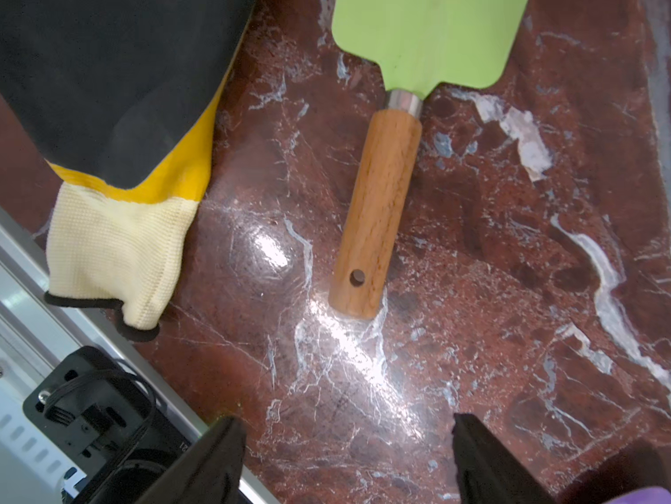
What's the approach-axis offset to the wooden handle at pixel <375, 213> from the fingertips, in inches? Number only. 2.0
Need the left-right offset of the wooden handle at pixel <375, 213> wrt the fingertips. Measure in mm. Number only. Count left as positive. -12
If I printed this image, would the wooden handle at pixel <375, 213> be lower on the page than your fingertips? no
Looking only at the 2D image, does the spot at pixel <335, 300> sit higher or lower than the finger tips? higher
